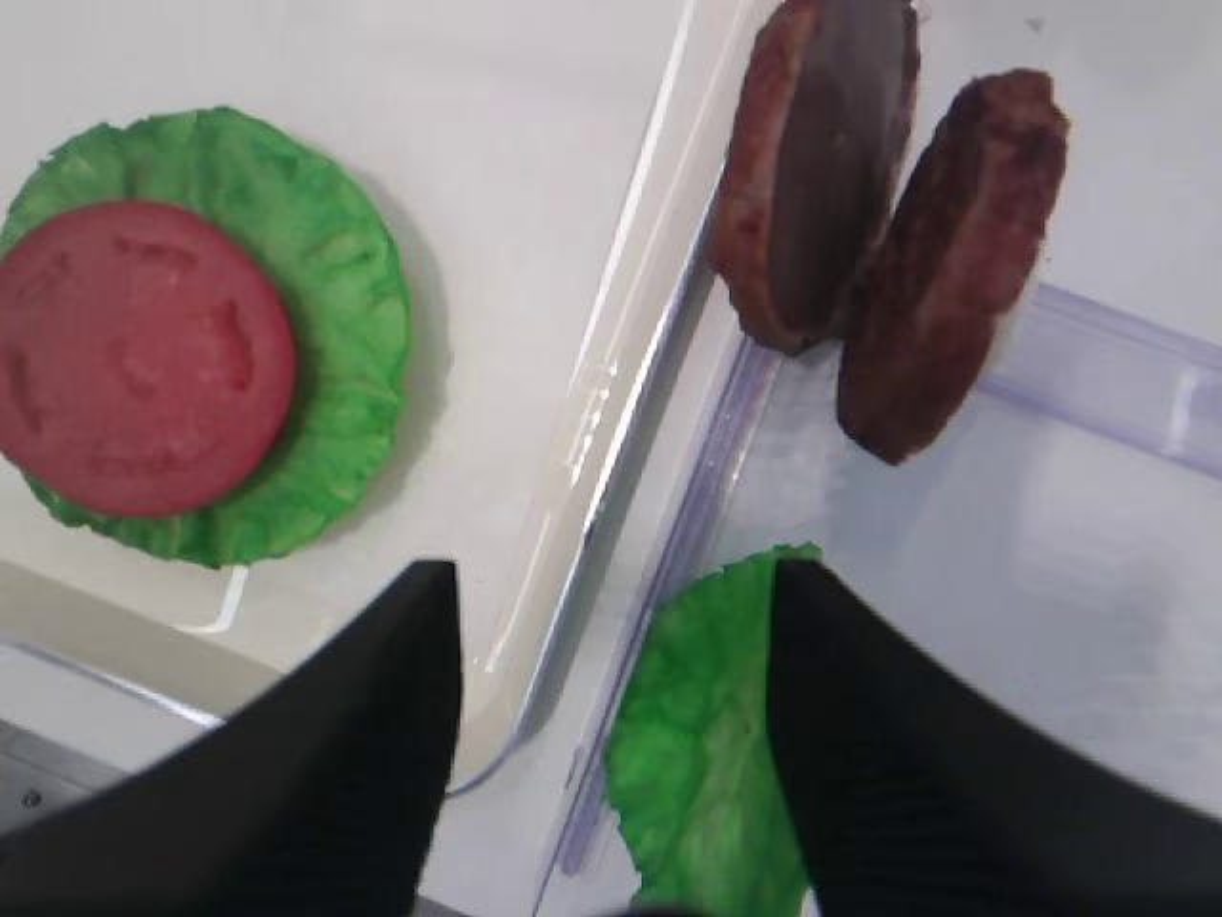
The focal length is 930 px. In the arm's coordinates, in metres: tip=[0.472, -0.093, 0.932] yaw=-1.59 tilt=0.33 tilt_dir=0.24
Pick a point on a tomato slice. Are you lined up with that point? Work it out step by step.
Tomato slice: at (149, 358)
Going straight down, the gripper lands at: (654, 483)
Gap right in the picture ≈ -0.130 m
Gap up in the picture ≈ 0.035 m
Picture right, in the arm's axes = (cos(yaw), sin(yaw)) = (cos(-1.59), sin(-1.59)) = (-0.019, -1.000)
Picture up, in the arm's axes = (-sin(yaw), cos(yaw)) = (1.000, -0.019)
Move = gap right × picture right + gap up × picture up = -0.130 × (-0.019, -1.000) + 0.035 × (1.000, -0.019) = (0.037, 0.129) m
New position = tip + move = (0.472, -0.093) + (0.037, 0.129) = (0.509, 0.036) m
Distance to move = √(0.037² + 0.129²) = 0.134 m
Lined up (within 0.02 m)? 0.134 ≥ 0.02, so no
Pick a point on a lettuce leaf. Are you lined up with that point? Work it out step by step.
Lettuce leaf: at (218, 163)
Going straight down, the gripper lands at: (654, 483)
Gap right in the picture ≈ -0.117 m
Gap up in the picture ≈ 0.087 m
Picture right, in the arm's axes = (cos(yaw), sin(yaw)) = (cos(-1.59), sin(-1.59)) = (-0.019, -1.000)
Picture up, in the arm's axes = (-sin(yaw), cos(yaw)) = (1.000, -0.019)
Move = gap right × picture right + gap up × picture up = -0.117 × (-0.019, -1.000) + 0.087 × (1.000, -0.019) = (0.089, 0.115) m
New position = tip + move = (0.472, -0.093) + (0.089, 0.115) = (0.561, 0.022) m
Distance to move = √(0.089² + 0.115²) = 0.145 m
Lined up (within 0.02 m)? 0.145 ≥ 0.02, so no
